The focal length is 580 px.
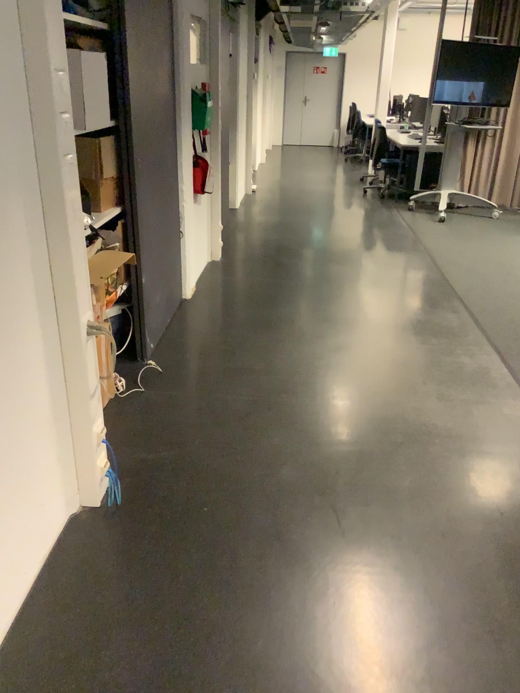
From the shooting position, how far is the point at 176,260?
3436 millimetres

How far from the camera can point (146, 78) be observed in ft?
9.12

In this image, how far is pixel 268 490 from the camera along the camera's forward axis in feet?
7.34

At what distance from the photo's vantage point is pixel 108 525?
2029 millimetres

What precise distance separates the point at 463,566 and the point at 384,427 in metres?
0.84

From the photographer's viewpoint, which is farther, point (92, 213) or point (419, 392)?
point (419, 392)

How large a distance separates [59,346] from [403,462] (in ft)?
4.79

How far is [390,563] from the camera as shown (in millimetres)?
1905

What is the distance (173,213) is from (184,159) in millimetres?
548

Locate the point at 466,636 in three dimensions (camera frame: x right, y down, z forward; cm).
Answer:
(60, 86, 167)

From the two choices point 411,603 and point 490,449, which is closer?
point 411,603

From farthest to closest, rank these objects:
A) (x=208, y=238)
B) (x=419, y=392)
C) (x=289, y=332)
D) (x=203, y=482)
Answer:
(x=208, y=238), (x=289, y=332), (x=419, y=392), (x=203, y=482)

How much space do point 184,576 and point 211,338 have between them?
1859 mm

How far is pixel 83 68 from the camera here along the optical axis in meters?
2.22

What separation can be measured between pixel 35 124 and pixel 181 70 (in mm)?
2116

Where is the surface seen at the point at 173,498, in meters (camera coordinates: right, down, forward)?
(-0.32, 0.60, 2.18)

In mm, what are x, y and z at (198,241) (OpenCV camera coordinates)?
(-461, -739, 4340)

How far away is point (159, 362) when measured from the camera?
10.5 feet

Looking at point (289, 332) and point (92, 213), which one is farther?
point (289, 332)

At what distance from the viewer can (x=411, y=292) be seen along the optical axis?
4422mm

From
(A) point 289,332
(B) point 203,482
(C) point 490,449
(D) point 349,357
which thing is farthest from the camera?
(A) point 289,332

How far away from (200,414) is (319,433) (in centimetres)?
57

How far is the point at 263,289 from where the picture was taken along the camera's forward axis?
4383 millimetres
